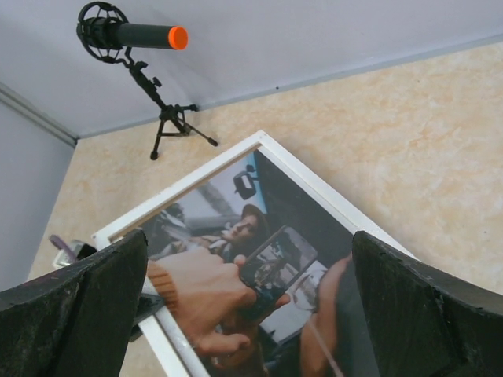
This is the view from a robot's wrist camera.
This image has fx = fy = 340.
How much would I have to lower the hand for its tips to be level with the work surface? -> about 38.8 cm
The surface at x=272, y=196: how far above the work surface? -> about 7.3 cm
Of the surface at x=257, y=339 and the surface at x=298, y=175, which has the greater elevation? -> the surface at x=257, y=339
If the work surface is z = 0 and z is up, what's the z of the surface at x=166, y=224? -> about 11.5 cm
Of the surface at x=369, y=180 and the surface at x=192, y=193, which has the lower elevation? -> the surface at x=369, y=180
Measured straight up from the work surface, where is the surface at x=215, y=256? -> about 9.9 cm
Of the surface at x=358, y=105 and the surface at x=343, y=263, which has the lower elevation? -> the surface at x=358, y=105
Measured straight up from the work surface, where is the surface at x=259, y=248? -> about 8.4 cm
